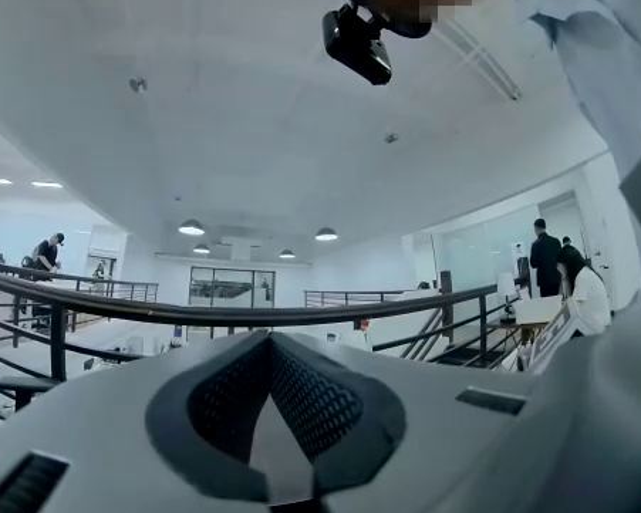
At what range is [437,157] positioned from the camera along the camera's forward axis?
4.015m

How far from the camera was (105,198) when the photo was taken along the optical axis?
239.9 cm

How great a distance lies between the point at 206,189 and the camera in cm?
474.4

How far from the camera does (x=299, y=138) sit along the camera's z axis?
11.138 feet

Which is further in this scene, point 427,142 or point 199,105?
point 427,142

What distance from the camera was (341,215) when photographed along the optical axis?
19.998 ft

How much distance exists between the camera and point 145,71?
4.874ft

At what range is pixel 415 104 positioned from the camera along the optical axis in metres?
2.713

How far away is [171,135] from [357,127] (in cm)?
324.5

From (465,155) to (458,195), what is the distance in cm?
79.1

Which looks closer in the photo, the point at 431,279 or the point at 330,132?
the point at 330,132

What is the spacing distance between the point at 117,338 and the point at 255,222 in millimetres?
5386

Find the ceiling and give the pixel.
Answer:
[174,30]

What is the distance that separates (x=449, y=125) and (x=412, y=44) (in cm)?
185.0

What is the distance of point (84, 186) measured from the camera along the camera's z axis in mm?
1807

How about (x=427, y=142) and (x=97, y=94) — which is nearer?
(x=97, y=94)

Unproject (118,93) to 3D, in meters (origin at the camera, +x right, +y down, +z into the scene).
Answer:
(-2.701, -2.219, 1.596)

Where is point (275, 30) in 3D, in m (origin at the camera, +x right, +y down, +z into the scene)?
(-0.344, -2.321, 1.469)
